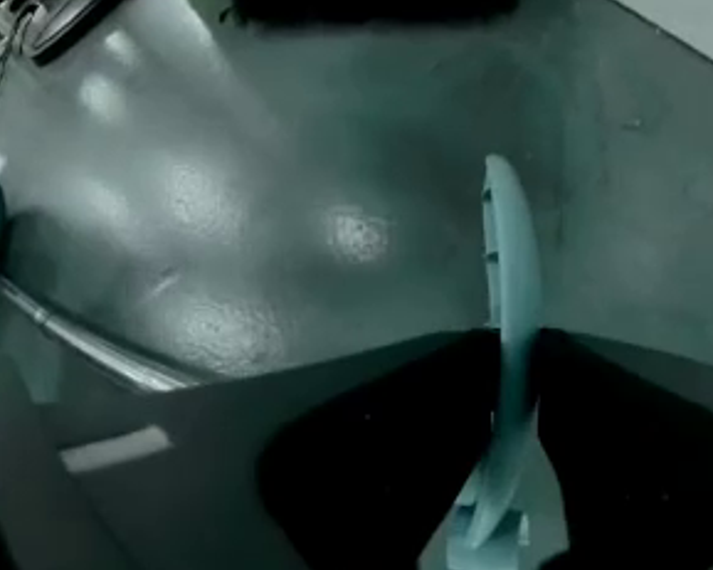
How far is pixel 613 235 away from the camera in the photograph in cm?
15.8

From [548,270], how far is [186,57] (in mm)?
445

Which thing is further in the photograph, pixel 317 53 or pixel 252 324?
pixel 317 53

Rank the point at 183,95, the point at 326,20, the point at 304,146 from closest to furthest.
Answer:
the point at 304,146
the point at 326,20
the point at 183,95

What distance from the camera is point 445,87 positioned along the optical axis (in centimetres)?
22.4

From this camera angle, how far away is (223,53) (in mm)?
361

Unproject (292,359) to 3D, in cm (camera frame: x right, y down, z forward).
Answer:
(-3.6, 4.1, 22.7)

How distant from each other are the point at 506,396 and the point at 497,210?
0.056 metres

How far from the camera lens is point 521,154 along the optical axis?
0.189 meters

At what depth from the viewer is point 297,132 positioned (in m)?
0.272

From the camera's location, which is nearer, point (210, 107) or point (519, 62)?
point (519, 62)

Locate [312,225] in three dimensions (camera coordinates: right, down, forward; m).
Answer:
(-0.028, -0.035, 0.243)

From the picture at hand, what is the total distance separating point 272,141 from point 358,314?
15.1cm

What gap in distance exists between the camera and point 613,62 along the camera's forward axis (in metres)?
0.172

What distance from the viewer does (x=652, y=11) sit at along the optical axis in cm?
14.8

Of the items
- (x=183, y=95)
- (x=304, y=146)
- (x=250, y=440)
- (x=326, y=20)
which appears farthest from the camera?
(x=183, y=95)

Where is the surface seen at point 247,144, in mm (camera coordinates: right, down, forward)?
(-89, -102, 294)

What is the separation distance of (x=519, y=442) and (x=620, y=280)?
0.100 metres

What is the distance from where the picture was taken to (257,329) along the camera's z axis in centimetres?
24.4

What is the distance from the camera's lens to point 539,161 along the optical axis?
183 millimetres

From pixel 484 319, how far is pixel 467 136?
11.0 cm

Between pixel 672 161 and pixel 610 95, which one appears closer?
pixel 672 161

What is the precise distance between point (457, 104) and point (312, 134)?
0.108 metres
